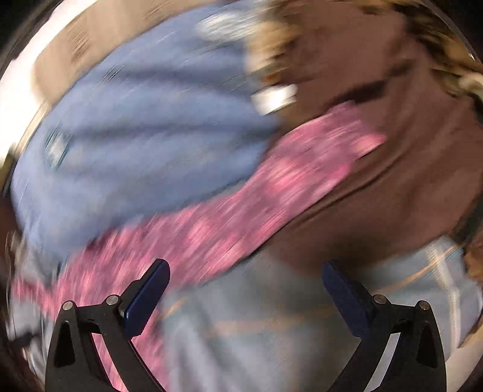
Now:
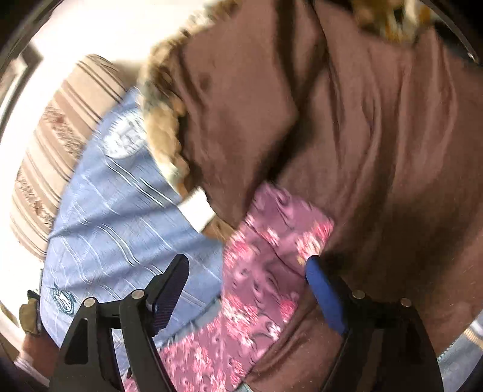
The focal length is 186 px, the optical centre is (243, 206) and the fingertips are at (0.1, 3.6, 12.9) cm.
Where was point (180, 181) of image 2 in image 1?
[271, 74]
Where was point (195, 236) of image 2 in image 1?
[253, 117]
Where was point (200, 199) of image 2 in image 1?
[277, 94]
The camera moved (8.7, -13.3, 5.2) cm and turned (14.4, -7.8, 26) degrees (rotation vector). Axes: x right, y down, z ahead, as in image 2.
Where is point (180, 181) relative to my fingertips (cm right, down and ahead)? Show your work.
Match in image 1: (271, 74)
Lens distortion: too large to triangulate
Depth by eye ≈ 29.6 cm
Right of the camera ≈ -10.6 cm
Down from the camera ≈ -4.2 cm
Offset = (right, down, depth) - fingertips = (-10.6, -4.2, 29.6) - (0.1, 3.6, 12.9) = (-10.7, -7.8, 16.7) cm
If I closed now, would that point be between the fingertips? no
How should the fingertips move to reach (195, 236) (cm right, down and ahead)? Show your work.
Match in image 1: (253, 117)
Lens distortion: too large to triangulate
Depth by eye ≈ 32.6 cm
Right of the camera ≈ -8.8 cm
Down from the camera ≈ 5.4 cm
Offset = (right, down, depth) - fingertips = (-8.8, 5.4, 32.6) - (0.1, 3.6, 12.9) = (-8.9, 1.8, 19.7) cm
If I closed now, would that point be between the fingertips? no
